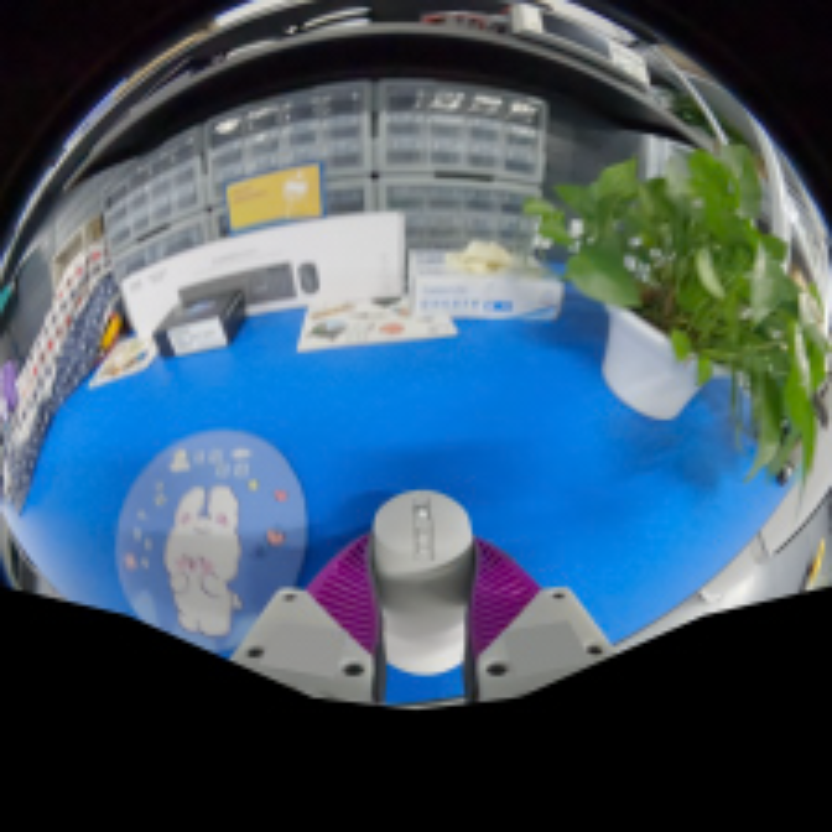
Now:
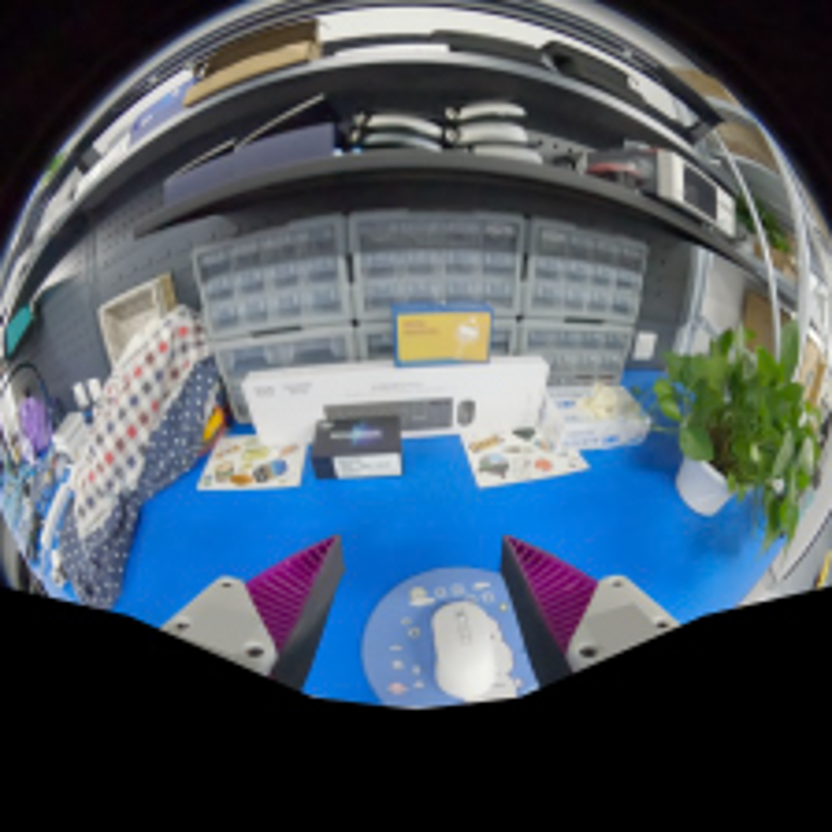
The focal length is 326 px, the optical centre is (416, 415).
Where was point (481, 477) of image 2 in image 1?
[306, 340]
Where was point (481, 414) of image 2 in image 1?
[325, 278]
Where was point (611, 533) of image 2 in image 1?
[462, 409]
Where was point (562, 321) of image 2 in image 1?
[431, 176]
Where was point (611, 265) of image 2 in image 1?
[492, 118]
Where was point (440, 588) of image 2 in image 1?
[199, 453]
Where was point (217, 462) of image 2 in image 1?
[107, 362]
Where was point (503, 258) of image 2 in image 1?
[347, 119]
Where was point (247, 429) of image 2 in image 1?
[137, 332]
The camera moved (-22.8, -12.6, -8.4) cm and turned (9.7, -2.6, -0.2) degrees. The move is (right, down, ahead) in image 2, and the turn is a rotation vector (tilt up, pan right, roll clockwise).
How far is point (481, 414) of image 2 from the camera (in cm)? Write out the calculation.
Same point in image 1: (325, 278)
Lens distortion: too large to triangulate
Depth by eye ≈ 56.8 cm
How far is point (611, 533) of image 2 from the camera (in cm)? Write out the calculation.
Same point in image 1: (462, 409)
Lens distortion: too large to triangulate
Depth by eye ≈ 39.3 cm
